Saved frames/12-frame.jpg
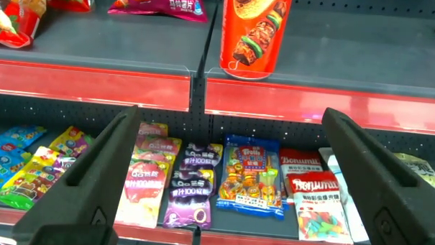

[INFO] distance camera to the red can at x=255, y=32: 9 in.
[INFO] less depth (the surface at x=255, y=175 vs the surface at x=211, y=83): The surface at x=211, y=83.
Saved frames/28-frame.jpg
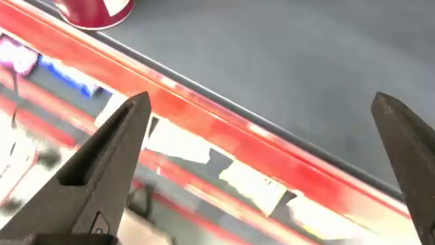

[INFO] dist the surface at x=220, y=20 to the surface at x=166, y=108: 4 in.
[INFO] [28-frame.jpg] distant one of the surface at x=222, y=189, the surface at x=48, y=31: The surface at x=222, y=189.
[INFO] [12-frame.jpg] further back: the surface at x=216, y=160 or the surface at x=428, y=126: The surface at x=216, y=160.
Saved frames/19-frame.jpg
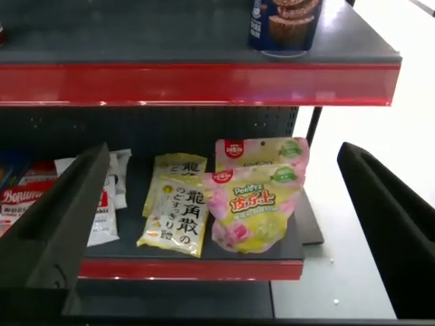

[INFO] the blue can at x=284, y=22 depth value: 11 in.
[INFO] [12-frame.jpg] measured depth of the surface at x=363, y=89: 10 in.
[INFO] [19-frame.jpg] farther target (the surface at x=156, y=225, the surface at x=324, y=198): The surface at x=324, y=198.
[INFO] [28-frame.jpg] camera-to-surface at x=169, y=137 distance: 26 in.
